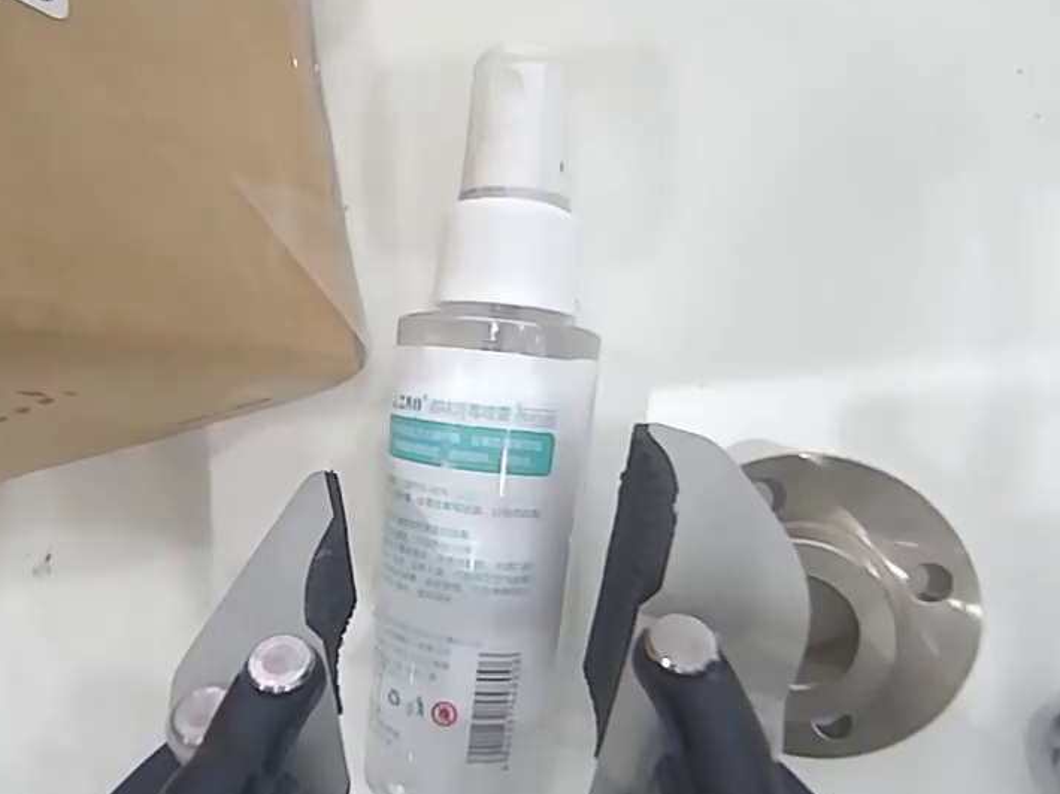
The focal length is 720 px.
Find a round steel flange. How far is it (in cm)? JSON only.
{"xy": [877, 627], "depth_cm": 11.0}
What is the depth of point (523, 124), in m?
0.124
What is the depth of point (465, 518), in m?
0.123
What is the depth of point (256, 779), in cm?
7.2
